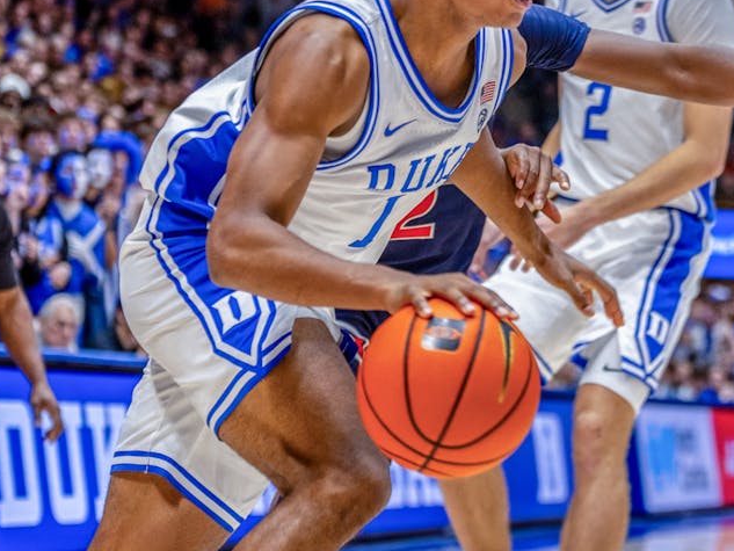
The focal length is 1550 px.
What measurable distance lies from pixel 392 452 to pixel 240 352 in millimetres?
398

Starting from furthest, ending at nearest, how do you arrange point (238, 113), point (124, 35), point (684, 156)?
point (124, 35) > point (684, 156) > point (238, 113)

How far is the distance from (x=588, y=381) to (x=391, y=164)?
6.16ft

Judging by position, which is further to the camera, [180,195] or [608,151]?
[608,151]

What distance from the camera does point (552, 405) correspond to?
36.1 ft

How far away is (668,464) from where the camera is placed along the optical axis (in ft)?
43.1

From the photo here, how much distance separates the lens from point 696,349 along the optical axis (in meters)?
17.2

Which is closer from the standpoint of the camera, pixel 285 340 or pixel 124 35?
pixel 285 340

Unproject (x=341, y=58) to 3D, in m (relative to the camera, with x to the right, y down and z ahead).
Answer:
(-0.05, -0.41, 2.91)

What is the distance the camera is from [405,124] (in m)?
3.10

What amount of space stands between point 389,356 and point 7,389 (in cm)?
469

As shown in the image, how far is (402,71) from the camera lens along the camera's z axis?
305 centimetres

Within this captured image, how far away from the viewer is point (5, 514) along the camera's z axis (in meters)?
6.94

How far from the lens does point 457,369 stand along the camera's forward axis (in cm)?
266

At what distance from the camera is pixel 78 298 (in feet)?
28.7

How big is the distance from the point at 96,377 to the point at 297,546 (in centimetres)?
508

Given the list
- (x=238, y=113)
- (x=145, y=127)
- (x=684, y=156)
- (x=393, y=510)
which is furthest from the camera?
(x=145, y=127)

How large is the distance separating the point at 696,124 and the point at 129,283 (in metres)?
2.31

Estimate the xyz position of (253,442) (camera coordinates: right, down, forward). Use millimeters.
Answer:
(-218, 321, 2983)

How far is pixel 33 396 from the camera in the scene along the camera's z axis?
6.06 metres

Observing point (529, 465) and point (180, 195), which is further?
point (529, 465)

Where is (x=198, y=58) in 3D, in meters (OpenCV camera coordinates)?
(-1.87, -2.41, 17.14)

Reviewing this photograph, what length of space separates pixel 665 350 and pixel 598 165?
71 centimetres
